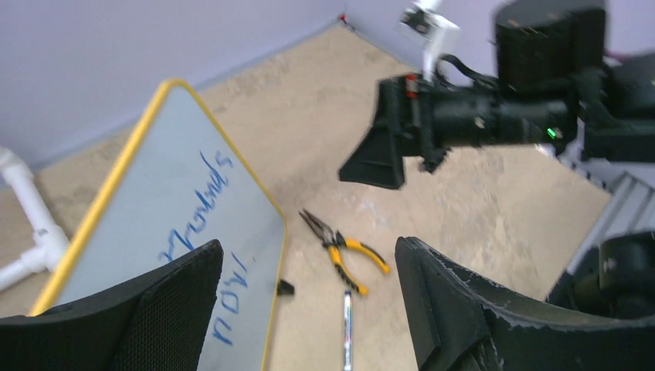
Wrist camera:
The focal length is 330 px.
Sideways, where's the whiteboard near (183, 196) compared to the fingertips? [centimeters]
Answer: Left: 11.9 cm.
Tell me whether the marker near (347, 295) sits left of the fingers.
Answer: No.
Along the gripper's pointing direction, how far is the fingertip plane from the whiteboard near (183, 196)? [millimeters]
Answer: Approx. 103 mm.
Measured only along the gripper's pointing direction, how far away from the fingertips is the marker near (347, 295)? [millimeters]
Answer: Approx. 115 mm.
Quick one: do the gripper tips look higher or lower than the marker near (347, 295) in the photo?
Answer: Higher.
